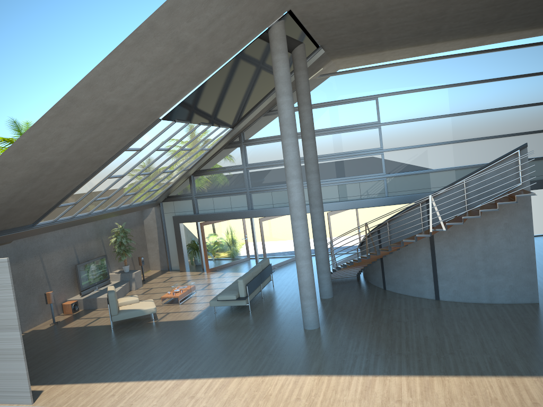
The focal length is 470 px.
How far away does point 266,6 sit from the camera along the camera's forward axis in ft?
30.4

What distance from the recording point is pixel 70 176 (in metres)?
11.0

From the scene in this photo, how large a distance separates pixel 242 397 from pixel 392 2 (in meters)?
8.84

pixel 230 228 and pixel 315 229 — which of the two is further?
pixel 230 228

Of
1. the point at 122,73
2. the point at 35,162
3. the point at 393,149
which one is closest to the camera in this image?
the point at 122,73

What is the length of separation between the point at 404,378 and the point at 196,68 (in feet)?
23.7

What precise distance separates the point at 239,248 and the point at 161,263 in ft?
11.1

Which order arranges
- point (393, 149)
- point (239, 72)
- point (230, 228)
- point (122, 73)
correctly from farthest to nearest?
1. point (230, 228)
2. point (393, 149)
3. point (239, 72)
4. point (122, 73)

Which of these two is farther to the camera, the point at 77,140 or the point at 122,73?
the point at 77,140

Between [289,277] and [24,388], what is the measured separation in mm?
8942

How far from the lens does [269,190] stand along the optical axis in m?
17.3

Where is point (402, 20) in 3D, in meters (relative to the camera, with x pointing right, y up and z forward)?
(3.38, 4.73, 12.17)

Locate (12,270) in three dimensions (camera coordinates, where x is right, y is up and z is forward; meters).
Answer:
(-7.23, -1.86, 13.15)

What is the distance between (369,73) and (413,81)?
148cm

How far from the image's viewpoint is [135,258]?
62.5 ft

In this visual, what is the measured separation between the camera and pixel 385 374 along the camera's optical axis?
322 inches

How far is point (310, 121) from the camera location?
12609 millimetres

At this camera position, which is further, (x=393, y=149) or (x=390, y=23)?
(x=393, y=149)

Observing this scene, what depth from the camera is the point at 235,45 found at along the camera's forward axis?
10.1 metres

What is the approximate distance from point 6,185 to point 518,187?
10.9 m

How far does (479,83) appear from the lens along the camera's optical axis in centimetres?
1554

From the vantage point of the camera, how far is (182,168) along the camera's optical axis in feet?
54.8

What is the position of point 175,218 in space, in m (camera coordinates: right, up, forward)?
(-3.84, -0.58, 18.77)
